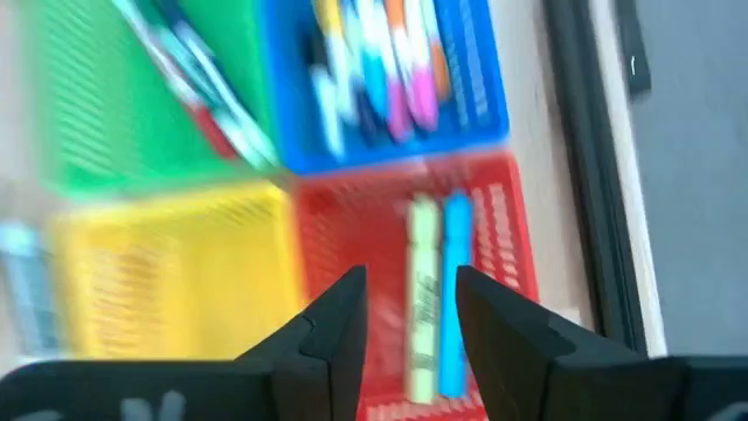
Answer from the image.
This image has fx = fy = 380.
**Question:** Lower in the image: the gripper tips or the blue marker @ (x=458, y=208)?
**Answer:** the gripper tips

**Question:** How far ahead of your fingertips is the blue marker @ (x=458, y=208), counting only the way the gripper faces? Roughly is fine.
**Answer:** 11cm

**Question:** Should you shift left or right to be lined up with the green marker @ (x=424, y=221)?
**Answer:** right

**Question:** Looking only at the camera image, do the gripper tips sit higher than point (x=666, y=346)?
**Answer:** yes

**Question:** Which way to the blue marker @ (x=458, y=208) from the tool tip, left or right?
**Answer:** right

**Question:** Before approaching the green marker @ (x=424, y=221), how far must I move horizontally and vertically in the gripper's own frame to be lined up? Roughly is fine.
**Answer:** right by 2cm, down by 3cm

